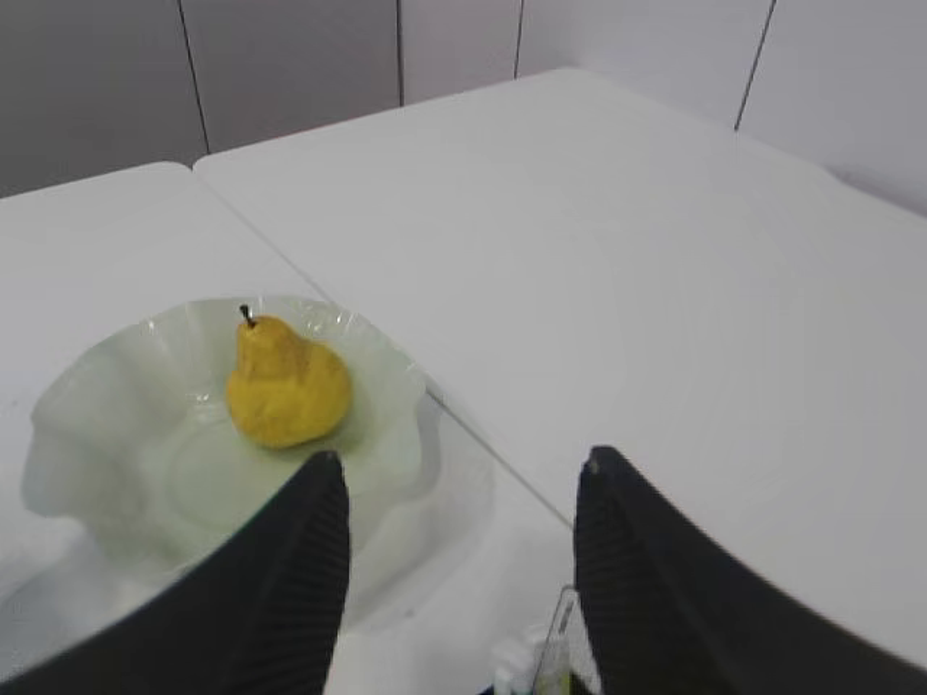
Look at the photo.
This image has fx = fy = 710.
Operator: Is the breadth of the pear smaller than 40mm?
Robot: Nope.
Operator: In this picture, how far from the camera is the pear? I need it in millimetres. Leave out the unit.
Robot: 419
